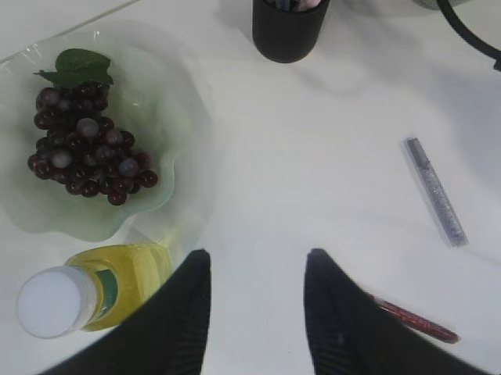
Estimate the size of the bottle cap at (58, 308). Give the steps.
Physical size: about 3.9 cm
Edge pixels: (44, 270), (68, 333)
Apparent size = sqrt((68 - 44)^2 + (333 - 270)^2) = 67 px
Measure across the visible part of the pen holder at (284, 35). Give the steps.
Physical size: about 7.6 cm
Edge pixels: (252, 31), (318, 31)
Apparent size = 318 - 252 = 66 px
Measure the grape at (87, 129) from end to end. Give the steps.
Physical size: about 1.8 cm
Edge pixels: (87, 118), (87, 137)
Apparent size = 137 - 118 = 19 px
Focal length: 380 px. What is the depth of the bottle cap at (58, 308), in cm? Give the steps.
Depth = focal length * physical size / apparent size = 380 * 3.9 / 67 = 22.1 cm
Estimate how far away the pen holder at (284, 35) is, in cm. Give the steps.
Depth = focal length * physical size / apparent size = 380 * 7.6 / 66 = 43.8 cm
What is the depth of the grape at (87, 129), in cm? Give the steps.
Depth = focal length * physical size / apparent size = 380 * 1.8 / 19 = 36.0 cm
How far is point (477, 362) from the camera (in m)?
0.411
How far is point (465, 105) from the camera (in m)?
0.460
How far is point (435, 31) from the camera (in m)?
0.477
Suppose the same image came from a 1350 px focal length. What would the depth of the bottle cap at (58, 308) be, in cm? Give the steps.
Depth = focal length * physical size / apparent size = 1350 * 3.9 / 67 = 78.6 cm
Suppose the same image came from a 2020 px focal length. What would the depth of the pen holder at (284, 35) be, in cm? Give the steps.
Depth = focal length * physical size / apparent size = 2020 * 7.6 / 66 = 232.6 cm
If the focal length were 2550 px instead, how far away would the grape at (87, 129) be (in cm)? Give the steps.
Depth = focal length * physical size / apparent size = 2550 * 1.8 / 19 = 241.6 cm
